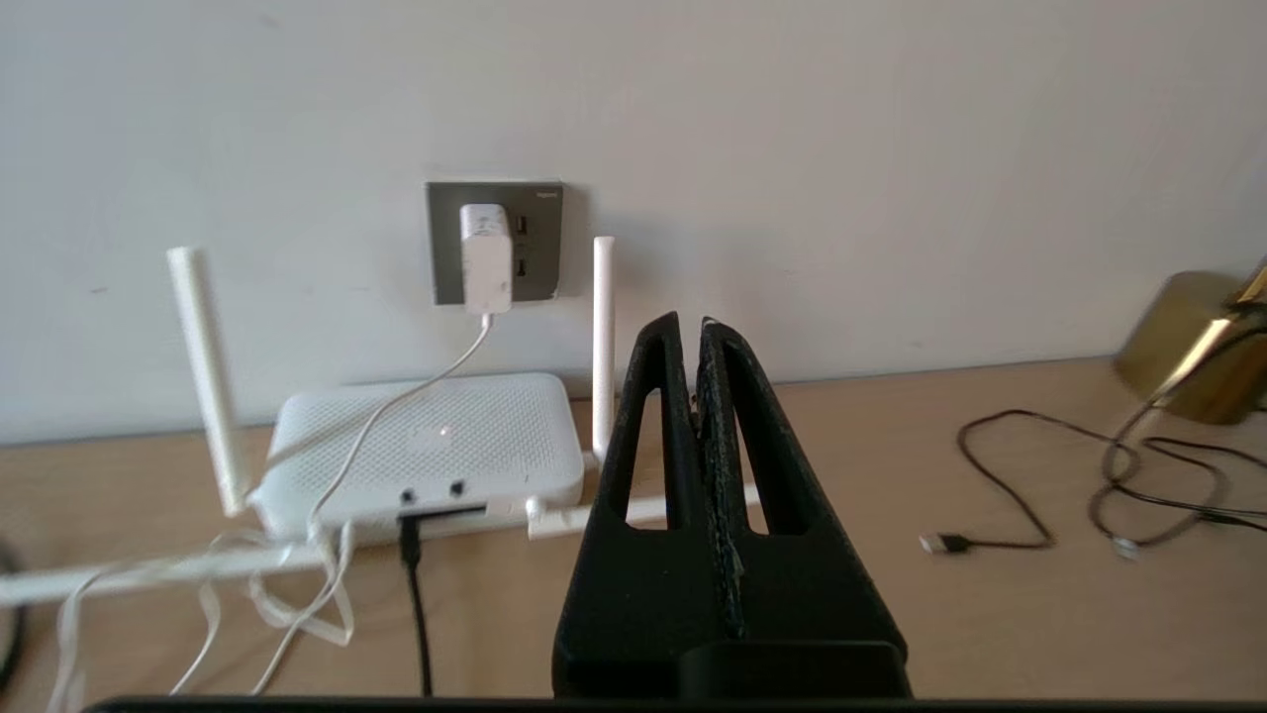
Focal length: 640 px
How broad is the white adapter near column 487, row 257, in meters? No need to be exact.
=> 0.03
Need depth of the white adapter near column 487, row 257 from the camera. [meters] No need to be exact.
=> 0.43
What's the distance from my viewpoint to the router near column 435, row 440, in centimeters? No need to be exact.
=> 44
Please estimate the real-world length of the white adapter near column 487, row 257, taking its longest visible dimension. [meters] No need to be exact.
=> 0.08
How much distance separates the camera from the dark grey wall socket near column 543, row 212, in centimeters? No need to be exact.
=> 46
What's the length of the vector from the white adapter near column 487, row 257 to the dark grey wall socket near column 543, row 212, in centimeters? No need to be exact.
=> 6
